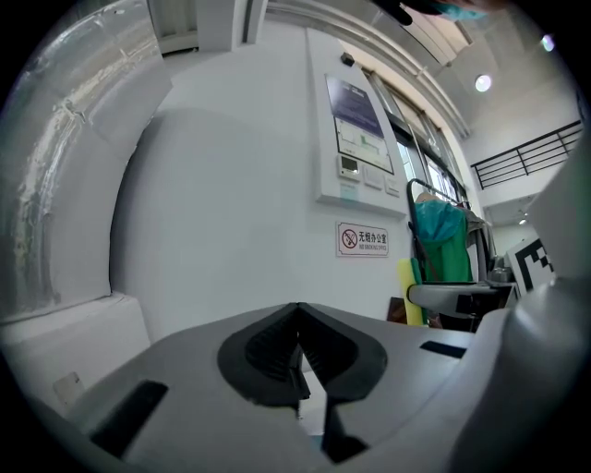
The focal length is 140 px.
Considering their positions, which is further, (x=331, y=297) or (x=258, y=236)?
(x=331, y=297)

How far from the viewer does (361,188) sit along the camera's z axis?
44.4cm

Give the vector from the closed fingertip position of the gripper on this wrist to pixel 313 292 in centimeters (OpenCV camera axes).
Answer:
(4.5, 11.5, 28.5)

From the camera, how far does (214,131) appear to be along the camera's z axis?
363 mm

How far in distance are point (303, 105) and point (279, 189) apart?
0.453 meters

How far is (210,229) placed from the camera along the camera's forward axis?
331 mm

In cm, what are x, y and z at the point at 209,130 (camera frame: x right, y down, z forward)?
(-29.0, -35.3, 35.7)

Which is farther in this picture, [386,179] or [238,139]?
[386,179]

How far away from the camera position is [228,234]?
0.346m

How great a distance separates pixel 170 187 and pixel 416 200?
1052 millimetres

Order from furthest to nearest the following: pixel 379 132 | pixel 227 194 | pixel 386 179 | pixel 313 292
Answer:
pixel 379 132
pixel 386 179
pixel 313 292
pixel 227 194

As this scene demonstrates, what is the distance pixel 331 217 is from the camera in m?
0.448

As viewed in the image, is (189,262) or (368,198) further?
(368,198)

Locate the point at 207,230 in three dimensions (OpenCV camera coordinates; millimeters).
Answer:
(-230, -14, 329)

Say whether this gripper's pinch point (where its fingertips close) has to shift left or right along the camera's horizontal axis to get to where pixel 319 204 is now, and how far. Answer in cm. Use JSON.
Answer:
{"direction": "right", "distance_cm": 6.8}

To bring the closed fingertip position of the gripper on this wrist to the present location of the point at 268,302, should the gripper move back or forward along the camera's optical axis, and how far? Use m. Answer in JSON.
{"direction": "forward", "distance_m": 0.242}

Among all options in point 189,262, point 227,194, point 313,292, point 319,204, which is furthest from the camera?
point 319,204

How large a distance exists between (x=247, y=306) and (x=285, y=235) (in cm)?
22.1

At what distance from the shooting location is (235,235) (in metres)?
0.351

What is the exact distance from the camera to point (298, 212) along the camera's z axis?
0.416 meters

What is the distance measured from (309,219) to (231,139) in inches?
14.42

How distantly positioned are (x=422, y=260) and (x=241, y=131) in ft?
2.908

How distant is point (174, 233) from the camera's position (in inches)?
11.75

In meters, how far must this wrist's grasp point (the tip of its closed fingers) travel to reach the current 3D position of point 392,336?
0.071

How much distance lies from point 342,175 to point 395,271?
17.51 inches

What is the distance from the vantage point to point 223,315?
0.310 meters

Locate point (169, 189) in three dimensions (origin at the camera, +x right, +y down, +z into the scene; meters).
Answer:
(-0.356, -0.130, 0.303)
